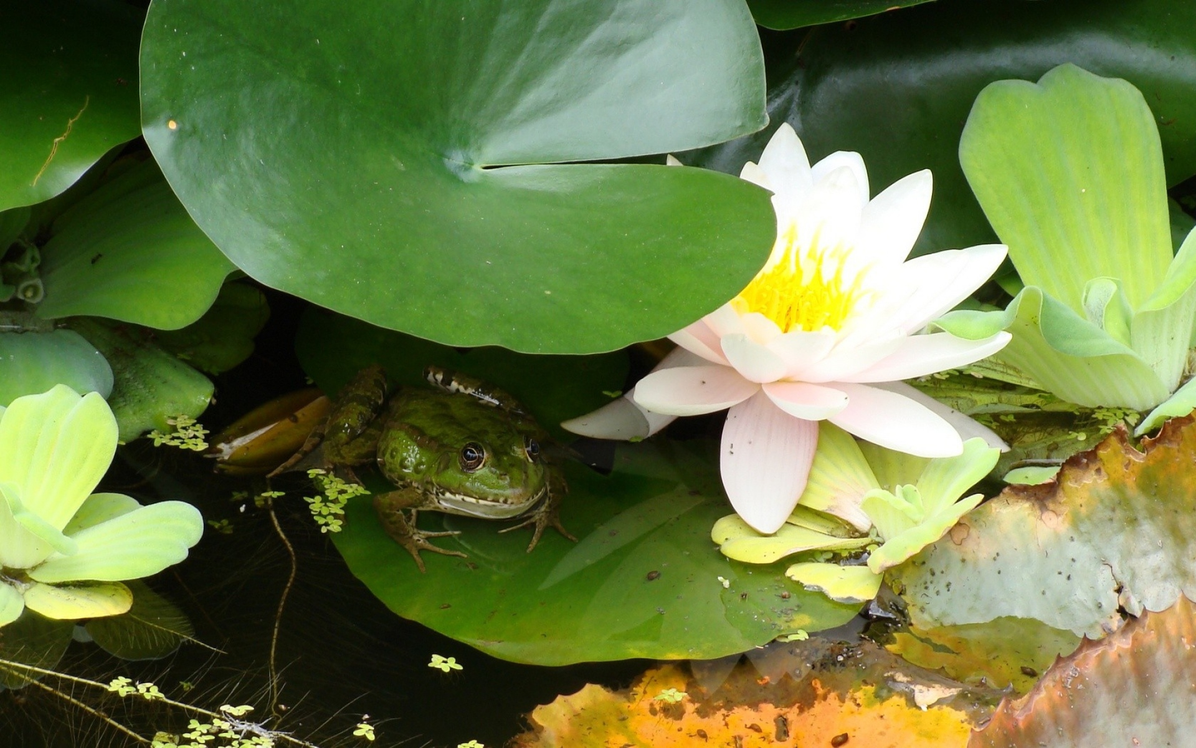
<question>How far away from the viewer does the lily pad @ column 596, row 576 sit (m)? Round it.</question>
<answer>0.34</answer>
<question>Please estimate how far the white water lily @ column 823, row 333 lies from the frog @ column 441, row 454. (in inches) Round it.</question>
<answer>5</answer>
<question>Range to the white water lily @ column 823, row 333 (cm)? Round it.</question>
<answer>31</answer>
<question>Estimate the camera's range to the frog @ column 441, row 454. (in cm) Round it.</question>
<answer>38</answer>
